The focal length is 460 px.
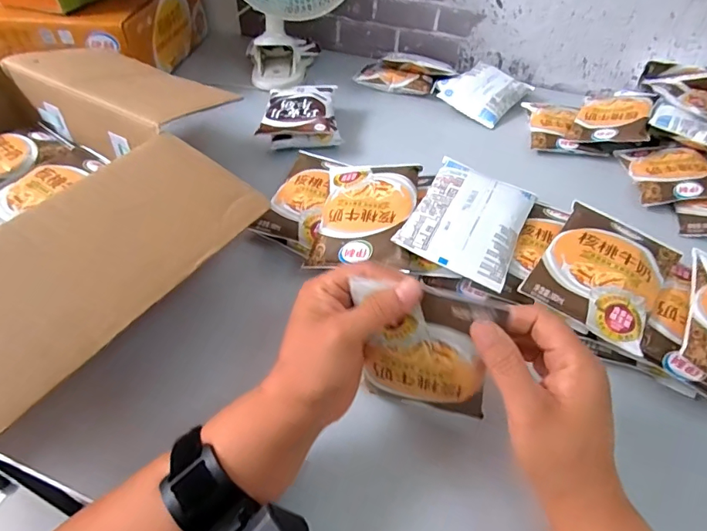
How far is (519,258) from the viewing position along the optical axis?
41.1 centimetres

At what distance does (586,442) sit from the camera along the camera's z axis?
0.247 meters

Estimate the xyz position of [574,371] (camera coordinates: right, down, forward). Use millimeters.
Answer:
(124, 59, 259)

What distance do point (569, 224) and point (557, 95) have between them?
1.609ft

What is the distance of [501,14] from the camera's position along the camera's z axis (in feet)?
2.438

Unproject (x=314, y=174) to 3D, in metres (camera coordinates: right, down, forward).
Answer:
(-0.043, -0.100, 0.506)

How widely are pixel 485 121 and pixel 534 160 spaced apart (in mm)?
106

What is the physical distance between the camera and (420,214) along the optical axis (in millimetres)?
415

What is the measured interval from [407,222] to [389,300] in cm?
14.7

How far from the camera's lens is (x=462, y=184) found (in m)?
0.440

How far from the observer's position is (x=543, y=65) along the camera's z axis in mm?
774

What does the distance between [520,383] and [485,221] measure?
7.36 inches

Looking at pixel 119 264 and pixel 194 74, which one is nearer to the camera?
pixel 119 264

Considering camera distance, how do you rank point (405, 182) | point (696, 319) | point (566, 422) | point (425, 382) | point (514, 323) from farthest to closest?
1. point (405, 182)
2. point (696, 319)
3. point (425, 382)
4. point (514, 323)
5. point (566, 422)

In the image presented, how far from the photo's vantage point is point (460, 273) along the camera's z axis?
1.298 feet

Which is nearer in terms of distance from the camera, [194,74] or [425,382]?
[425,382]

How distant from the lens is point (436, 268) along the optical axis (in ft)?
1.362

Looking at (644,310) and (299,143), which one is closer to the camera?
(644,310)

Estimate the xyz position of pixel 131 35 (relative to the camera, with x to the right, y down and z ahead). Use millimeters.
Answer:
(-309, -320, 645)

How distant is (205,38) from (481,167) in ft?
1.957

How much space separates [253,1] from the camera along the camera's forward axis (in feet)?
2.283

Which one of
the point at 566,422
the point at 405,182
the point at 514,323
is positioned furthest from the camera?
the point at 405,182

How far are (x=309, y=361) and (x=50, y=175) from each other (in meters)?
0.338
